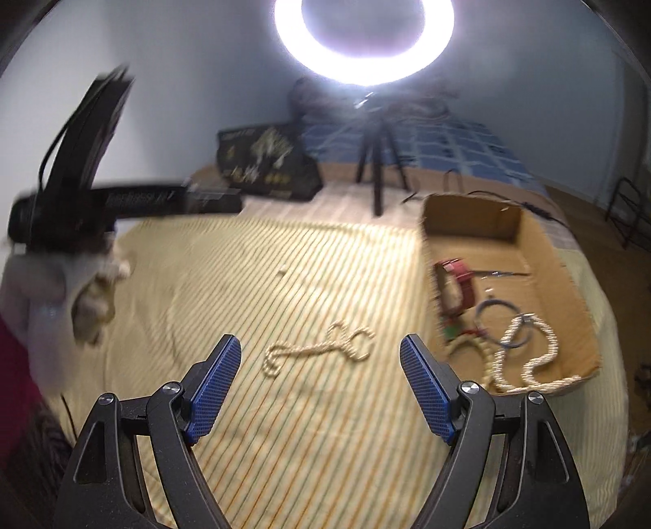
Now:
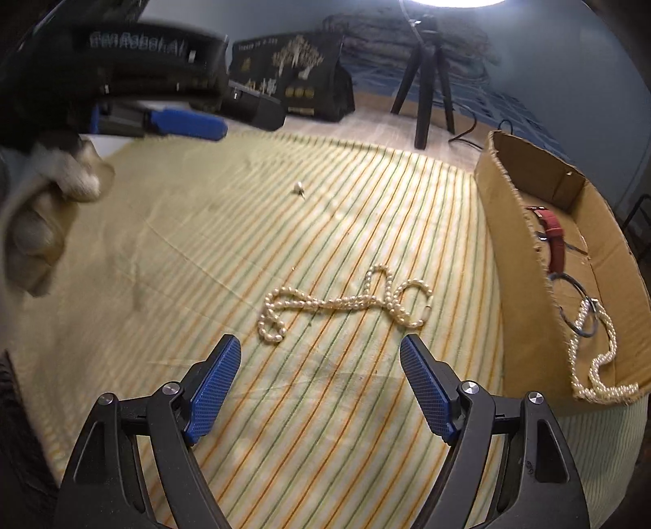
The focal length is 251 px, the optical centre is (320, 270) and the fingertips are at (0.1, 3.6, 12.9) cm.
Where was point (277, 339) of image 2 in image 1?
[275, 374]
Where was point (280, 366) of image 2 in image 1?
[278, 389]
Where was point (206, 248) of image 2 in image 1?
[222, 320]
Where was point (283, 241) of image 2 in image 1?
[274, 311]
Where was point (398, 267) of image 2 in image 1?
[351, 321]
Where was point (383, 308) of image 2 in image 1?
[340, 349]
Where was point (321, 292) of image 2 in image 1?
[300, 344]
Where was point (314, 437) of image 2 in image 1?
[302, 430]
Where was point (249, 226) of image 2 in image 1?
[250, 302]
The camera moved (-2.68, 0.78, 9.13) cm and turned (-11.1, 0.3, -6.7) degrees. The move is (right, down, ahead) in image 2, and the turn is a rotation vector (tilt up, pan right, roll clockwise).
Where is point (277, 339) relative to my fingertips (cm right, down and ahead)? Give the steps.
In image 1: (275, 374)
Lens distortion: too large to triangulate
Depth by eye ≈ 14.0 cm
Right of the camera ≈ -2.5 cm
Down from the camera ≈ 4.0 cm
Offset = (right, down, depth) - fingertips = (-2.5, 4.0, 14.0) - (0.1, 3.6, 12.9) = (-2.6, 0.4, 1.1) cm
Is that point where the fingertips would close? maybe
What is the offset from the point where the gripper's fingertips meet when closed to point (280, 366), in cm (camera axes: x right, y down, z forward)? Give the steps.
In image 1: (278, 389)
Lens distortion: too large to triangulate
Depth by eye ≈ 13.3 cm
Right of the camera ≈ -2.3 cm
Down from the camera ≈ 5.4 cm
Offset = (right, down, depth) - fingertips = (-2.3, 5.4, 13.3) - (0.1, 3.6, 12.9) = (-2.4, 1.8, 0.4) cm
Is that point where the fingertips would close? no
